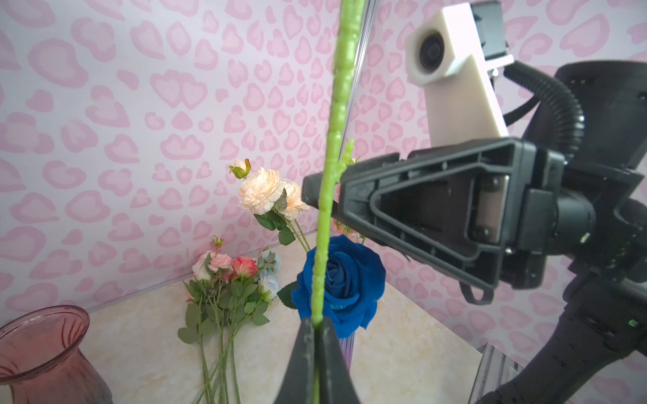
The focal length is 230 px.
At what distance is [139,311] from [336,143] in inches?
28.49

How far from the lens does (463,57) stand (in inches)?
4.91

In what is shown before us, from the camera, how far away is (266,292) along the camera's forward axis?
0.642m

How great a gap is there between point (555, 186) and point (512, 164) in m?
0.033

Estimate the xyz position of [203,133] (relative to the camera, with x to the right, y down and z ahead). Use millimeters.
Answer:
(-301, -173, 611)

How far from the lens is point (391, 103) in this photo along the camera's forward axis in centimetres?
82.0

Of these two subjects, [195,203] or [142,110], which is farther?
[195,203]

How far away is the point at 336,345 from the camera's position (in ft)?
0.250

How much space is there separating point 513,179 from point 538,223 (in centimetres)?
2.7

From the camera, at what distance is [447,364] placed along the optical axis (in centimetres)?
61.4

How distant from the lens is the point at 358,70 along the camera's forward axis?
0.865 meters

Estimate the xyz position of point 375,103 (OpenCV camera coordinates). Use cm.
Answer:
(23.1, -35.1, 85.9)

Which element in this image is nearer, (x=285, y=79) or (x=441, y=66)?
(x=441, y=66)

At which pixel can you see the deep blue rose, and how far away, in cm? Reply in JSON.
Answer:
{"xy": [353, 279], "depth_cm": 17.3}

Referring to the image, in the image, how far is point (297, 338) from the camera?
3.18 inches

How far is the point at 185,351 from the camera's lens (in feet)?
1.680

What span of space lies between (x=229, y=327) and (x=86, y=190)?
42.9 cm

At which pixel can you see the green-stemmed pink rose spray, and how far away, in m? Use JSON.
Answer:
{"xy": [321, 245], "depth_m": 0.088}

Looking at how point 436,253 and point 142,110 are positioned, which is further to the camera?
point 142,110
